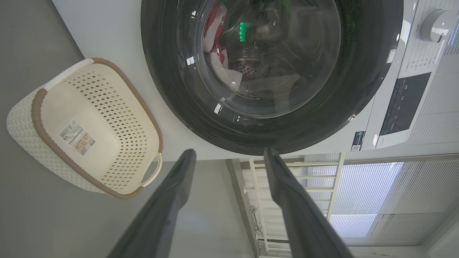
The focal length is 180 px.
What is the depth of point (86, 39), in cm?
40.3
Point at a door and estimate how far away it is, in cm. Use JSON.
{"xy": [164, 72], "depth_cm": 38.0}
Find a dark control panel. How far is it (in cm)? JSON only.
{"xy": [401, 103], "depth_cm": 39.8}
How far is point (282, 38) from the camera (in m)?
0.405
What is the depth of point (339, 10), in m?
0.298
